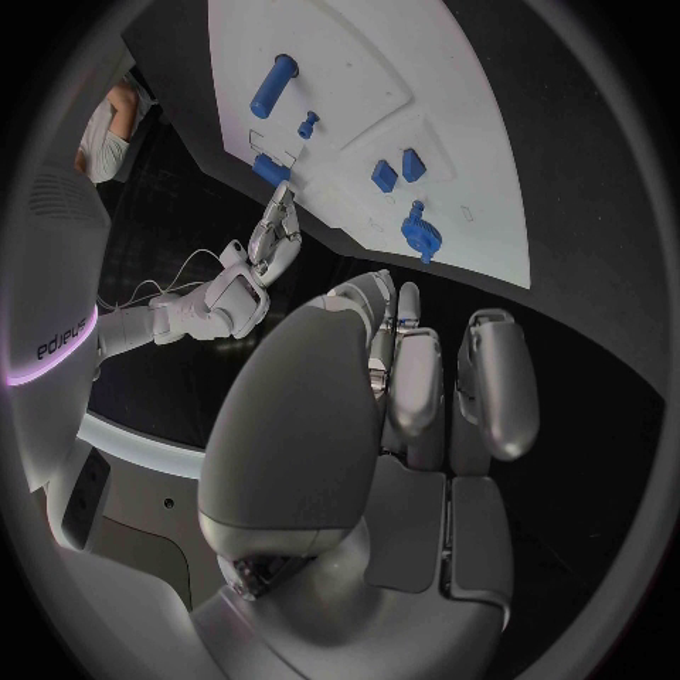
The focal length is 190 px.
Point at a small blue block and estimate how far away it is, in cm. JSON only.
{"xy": [383, 176], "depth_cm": 16.1}
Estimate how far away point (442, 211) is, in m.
0.188
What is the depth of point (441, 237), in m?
0.235
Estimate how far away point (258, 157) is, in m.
0.236
